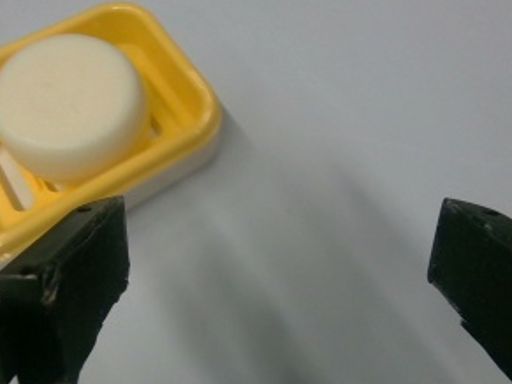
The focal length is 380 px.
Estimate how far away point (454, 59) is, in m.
0.248
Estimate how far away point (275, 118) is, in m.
0.220
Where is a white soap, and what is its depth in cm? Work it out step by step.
Position in the image: (69, 106)
Edge pixels: (1, 140), (136, 72)
Size in the image = √((136 - 1)² + (140 - 72)²) = 151 px
True size ≈ 6.2 cm
Distance = focal length × true size / size in the image = 380 × 6.2 / 151 = 15.6 cm
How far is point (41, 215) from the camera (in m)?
0.151
